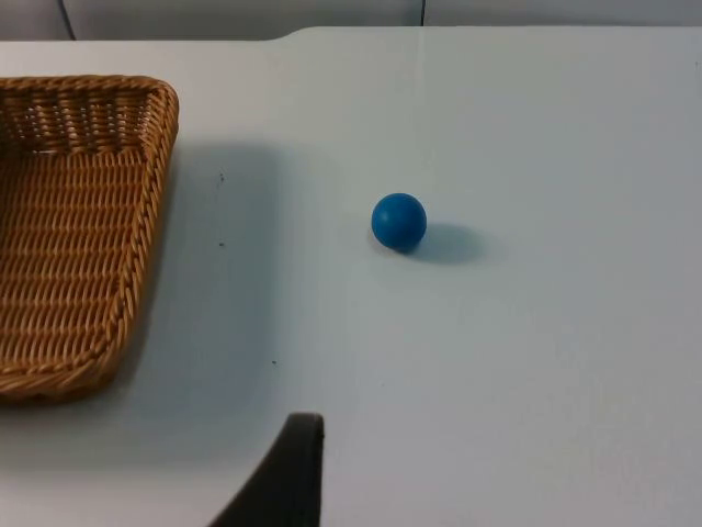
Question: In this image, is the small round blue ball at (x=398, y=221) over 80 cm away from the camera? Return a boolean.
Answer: false

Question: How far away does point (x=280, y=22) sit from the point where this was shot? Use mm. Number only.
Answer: 777

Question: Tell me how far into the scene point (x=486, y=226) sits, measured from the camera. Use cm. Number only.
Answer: 54.0

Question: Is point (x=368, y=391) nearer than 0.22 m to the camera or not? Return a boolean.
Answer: false

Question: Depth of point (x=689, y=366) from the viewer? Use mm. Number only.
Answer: 452

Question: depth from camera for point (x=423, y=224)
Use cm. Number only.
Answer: 50.1

